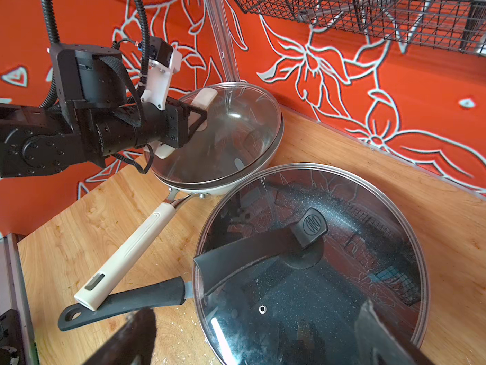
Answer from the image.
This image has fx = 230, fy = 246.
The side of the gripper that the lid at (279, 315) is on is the right.
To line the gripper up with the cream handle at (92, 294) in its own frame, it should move 8.6 inches to the left and 6.6 inches down.
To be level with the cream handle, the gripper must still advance 5.9 inches.
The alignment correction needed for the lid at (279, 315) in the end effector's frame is 1.0 inches to the right and 6.5 inches down.
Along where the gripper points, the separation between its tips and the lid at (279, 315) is 4.8 inches.
